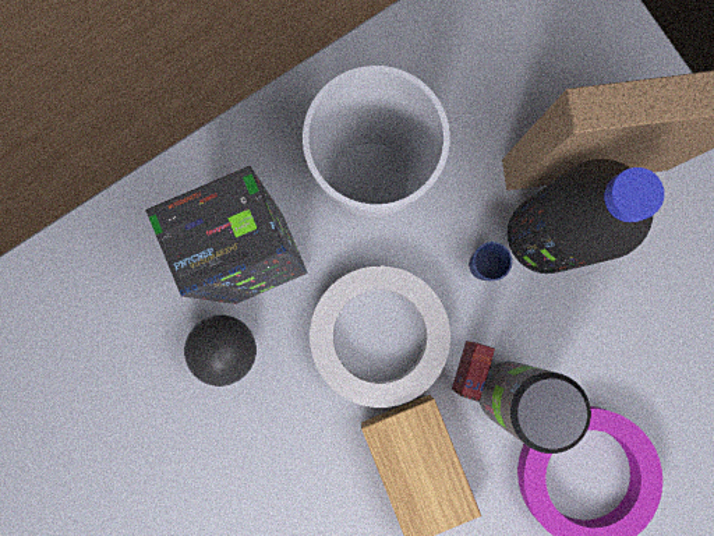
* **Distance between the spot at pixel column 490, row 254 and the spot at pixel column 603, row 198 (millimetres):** 180
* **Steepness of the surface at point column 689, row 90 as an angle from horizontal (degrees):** 0
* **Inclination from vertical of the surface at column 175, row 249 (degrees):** 90
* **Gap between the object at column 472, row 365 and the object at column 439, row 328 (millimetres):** 14
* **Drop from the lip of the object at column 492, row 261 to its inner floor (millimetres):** 34
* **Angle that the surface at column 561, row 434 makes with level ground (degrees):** 0
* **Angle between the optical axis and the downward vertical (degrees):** 4
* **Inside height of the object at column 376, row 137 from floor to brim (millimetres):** 139
